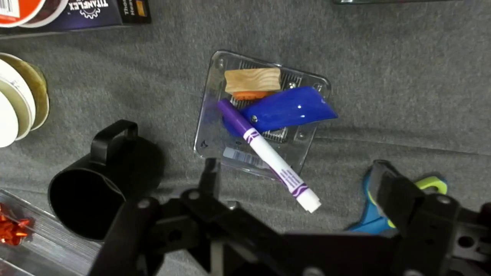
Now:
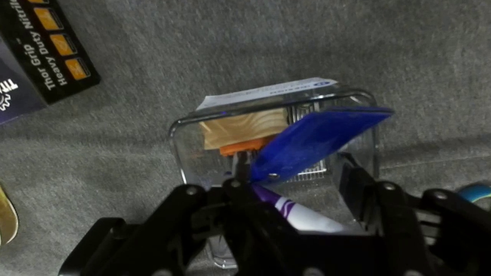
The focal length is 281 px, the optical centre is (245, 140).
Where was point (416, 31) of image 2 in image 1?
[365, 49]
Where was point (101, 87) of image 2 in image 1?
[149, 28]
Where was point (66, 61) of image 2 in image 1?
[137, 1]
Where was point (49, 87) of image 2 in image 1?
[125, 13]
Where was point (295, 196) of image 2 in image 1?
hidden
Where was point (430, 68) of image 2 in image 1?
[370, 76]
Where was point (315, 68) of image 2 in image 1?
[299, 56]
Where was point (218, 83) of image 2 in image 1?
[232, 49]
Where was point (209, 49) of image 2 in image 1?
[233, 23]
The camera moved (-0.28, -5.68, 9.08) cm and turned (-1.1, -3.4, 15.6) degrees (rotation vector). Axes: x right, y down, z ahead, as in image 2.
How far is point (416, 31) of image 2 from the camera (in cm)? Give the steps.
Same point in image 1: (365, 49)
Lens distortion: small
Without the rotation = (365, 49) rotated by (1.1, 3.4, -15.6) degrees = (355, 8)
Parallax in x = 355 - 416 = -61 px
Pixels from centre = 355 - 245 = 110 px
Depth = (focal length · move right - pixels from centre · move ahead) / parallax = (281 · (-0.28) - 110 · 9.08) / (-61) = (-78.68 - 998.8) / (-61) = -1077.48 / (-61) = 17.7 cm
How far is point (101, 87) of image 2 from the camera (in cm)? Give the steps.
Same point in image 1: (149, 28)
Lens distortion: small
Without the rotation = (149, 28) rotated by (1.1, 3.4, -15.6) degrees = (140, 52)
Parallax in x = 140 - 101 = 39 px
Pixels from centre = 140 - 245 = -105 px
Depth = (focal length · move right - pixels from centre · move ahead) / parallax = (281 · (-0.28) - (-105) · 9.08) / 39 = (-78.68 - (-953.4)) / 39 = 874.72 / 39 = 22.4 cm
